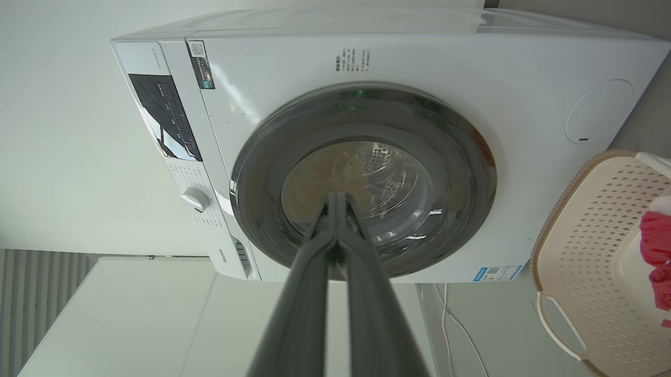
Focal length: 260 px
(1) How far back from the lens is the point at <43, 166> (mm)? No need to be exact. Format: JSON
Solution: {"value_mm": 1025}
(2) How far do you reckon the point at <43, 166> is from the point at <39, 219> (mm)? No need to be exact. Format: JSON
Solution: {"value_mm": 402}
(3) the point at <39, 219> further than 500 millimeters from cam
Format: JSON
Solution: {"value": true}
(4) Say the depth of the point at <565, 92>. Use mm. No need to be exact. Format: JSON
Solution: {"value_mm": 388}
